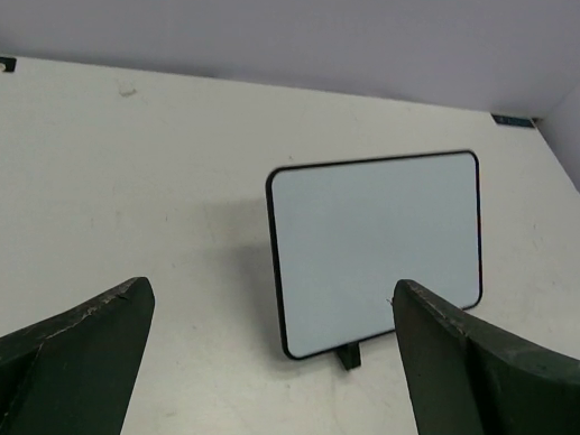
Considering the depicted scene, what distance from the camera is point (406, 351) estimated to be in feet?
0.436

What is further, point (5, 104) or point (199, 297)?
point (5, 104)

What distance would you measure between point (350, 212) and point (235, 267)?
15.9cm

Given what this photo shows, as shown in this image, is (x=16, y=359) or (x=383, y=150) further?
(x=383, y=150)

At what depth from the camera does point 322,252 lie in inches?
19.49

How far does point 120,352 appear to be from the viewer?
12.1 cm

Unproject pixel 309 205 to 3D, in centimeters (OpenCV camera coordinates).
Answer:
(2.1, -1.2, 48.4)

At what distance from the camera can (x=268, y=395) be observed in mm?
466

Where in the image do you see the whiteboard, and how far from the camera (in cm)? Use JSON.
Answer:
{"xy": [379, 246], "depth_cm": 52.2}

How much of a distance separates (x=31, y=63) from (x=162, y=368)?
50.1 cm

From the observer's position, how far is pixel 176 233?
55.2cm

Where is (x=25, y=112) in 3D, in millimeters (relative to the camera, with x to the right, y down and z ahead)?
(-358, -142, 596)

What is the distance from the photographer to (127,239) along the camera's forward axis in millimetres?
527

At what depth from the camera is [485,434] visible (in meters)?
0.078

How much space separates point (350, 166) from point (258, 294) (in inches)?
7.40

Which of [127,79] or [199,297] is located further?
[127,79]

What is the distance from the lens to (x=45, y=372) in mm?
85

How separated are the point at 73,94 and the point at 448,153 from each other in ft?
1.728
